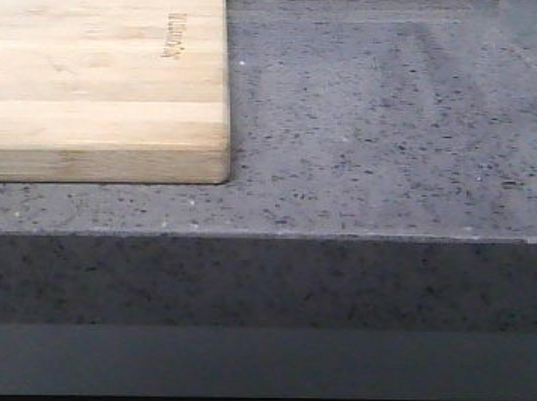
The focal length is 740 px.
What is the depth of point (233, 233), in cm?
24.6
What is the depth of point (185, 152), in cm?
26.7
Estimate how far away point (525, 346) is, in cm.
28.6
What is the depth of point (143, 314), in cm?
25.7
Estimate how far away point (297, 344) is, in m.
0.29
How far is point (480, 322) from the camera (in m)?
0.26
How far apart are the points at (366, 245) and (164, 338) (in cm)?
9.1
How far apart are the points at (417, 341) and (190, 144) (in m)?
0.12
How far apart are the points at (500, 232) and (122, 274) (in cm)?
12.7
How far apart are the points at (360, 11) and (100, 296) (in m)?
0.31
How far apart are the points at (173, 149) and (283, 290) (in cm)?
6.3
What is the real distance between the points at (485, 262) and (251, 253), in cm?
7.8
